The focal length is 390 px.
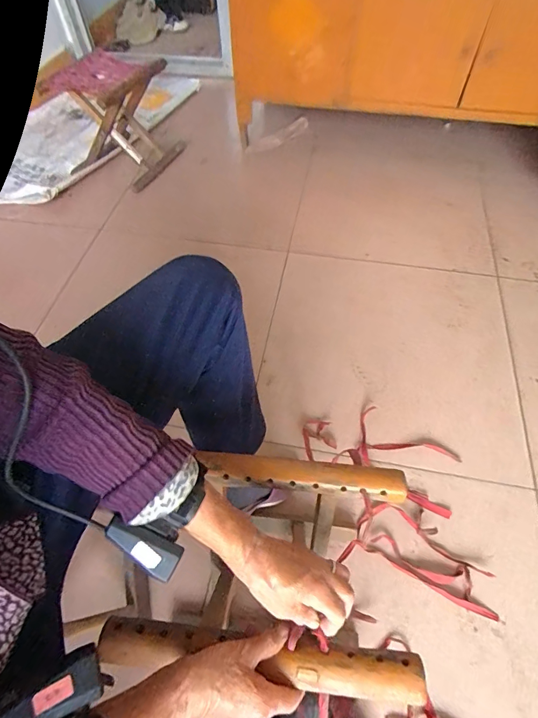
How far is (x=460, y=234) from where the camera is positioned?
1156mm

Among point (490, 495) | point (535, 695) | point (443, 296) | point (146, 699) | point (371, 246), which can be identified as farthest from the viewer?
point (371, 246)

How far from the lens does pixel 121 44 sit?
200.6 cm

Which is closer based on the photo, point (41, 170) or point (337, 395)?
point (337, 395)

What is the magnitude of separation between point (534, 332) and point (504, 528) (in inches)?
20.91

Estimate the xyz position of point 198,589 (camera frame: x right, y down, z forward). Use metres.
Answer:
(-0.121, 0.394, 0.665)

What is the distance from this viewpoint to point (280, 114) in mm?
1612

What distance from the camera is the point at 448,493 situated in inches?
30.59

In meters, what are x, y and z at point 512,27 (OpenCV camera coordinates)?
(0.653, -0.887, 1.040)

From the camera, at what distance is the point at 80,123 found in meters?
1.539

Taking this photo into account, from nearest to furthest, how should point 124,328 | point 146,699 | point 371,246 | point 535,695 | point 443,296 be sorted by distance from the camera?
1. point 146,699
2. point 124,328
3. point 535,695
4. point 443,296
5. point 371,246

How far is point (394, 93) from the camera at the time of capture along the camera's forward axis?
47.90 inches

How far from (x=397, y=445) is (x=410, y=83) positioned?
3.627 feet

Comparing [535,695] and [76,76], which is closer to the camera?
[535,695]

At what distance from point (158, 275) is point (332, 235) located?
848mm

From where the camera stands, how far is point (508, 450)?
0.816 metres

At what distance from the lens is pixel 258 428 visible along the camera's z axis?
66.7cm

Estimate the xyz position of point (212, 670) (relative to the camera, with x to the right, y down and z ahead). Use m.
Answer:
(-0.047, 0.261, 0.326)

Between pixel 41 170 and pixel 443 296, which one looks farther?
pixel 41 170

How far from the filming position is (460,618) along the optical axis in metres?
0.659

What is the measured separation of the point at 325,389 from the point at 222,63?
163.3 cm

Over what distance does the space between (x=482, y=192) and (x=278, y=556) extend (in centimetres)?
134.0

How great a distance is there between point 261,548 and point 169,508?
9.9 cm
